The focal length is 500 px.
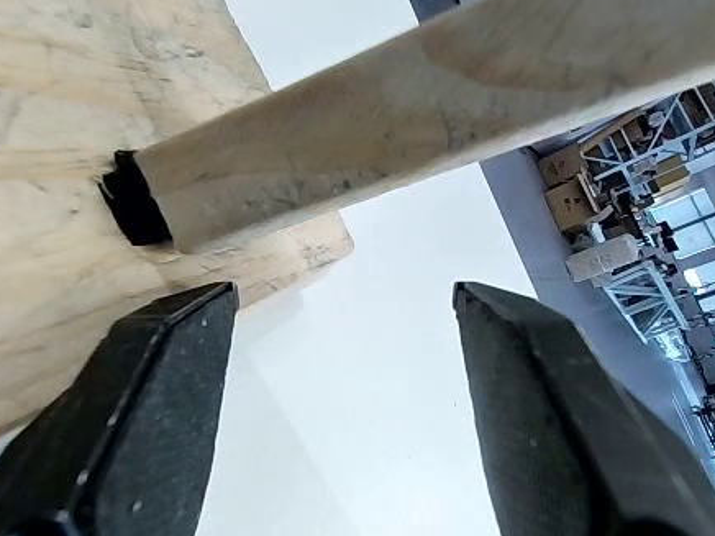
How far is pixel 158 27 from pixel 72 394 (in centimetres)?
9.8

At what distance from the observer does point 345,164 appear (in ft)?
0.264

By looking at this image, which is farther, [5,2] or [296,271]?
[296,271]

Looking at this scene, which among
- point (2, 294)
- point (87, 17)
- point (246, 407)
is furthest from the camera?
point (246, 407)

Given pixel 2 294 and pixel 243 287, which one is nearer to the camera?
pixel 2 294

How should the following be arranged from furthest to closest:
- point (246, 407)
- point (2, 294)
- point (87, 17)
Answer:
point (246, 407)
point (87, 17)
point (2, 294)

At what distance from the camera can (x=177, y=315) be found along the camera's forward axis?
80 mm

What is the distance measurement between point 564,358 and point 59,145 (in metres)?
0.088

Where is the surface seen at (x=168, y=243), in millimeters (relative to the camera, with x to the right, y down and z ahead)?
(-37, -5, 97)

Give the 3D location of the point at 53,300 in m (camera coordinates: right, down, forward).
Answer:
(-0.047, 0.005, 0.076)

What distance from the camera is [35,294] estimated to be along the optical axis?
0.074 m

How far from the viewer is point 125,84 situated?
0.344 feet

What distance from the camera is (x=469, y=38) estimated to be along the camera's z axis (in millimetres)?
70

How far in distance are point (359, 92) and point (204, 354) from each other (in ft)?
0.165

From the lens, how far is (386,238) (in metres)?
0.228

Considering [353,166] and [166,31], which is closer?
[353,166]

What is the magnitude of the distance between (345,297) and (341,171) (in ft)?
0.349

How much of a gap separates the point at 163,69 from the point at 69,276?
0.062 m

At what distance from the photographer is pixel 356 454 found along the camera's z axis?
0.507 ft

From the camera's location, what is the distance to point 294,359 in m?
0.150

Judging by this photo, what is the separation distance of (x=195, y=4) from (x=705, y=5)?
0.128 meters

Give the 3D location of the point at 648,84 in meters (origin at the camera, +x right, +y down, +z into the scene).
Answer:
(0.038, -0.024, 0.066)

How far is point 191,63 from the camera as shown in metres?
0.129
